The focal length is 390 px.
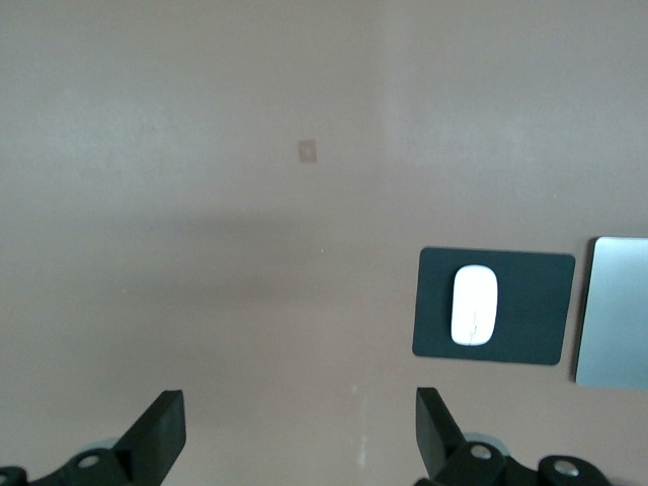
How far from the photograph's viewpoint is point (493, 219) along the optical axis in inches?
20.61

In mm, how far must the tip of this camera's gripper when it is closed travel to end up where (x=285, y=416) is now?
496

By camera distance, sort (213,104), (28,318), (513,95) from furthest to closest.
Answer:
(28,318) > (213,104) > (513,95)

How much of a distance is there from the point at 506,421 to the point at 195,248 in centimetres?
52.7

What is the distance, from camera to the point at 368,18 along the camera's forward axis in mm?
486

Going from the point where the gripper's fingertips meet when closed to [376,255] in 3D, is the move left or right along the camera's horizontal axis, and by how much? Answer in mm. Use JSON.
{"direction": "right", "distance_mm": 78}

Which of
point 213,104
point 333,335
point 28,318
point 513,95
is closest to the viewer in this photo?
point 513,95

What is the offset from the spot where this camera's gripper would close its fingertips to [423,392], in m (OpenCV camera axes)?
(0.045, -0.010, -0.022)

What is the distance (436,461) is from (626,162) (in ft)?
1.77

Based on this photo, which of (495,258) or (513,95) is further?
(495,258)

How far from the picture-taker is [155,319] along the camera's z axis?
59.8 centimetres

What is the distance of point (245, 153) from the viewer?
1.750ft

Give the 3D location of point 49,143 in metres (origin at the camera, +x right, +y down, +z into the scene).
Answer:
(-0.397, -0.149, 0.555)

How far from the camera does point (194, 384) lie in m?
0.61

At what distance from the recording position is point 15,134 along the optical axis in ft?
1.82

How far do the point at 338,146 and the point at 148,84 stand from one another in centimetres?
27.0

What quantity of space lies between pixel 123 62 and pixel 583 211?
64.3 cm

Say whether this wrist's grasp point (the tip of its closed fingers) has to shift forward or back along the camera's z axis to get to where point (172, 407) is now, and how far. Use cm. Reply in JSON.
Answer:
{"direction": "back", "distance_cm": 2.6}

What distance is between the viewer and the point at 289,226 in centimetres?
54.9

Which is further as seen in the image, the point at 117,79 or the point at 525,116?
the point at 117,79

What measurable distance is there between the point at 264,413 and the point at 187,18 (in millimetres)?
575

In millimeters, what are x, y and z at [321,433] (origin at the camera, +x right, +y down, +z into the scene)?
(-9, 293, 614)

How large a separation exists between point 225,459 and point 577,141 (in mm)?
700

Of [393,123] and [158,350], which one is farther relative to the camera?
[158,350]

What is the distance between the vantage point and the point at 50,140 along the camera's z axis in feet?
1.82

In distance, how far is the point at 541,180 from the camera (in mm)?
508

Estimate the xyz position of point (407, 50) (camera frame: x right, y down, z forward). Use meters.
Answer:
(0.101, -0.247, 0.489)
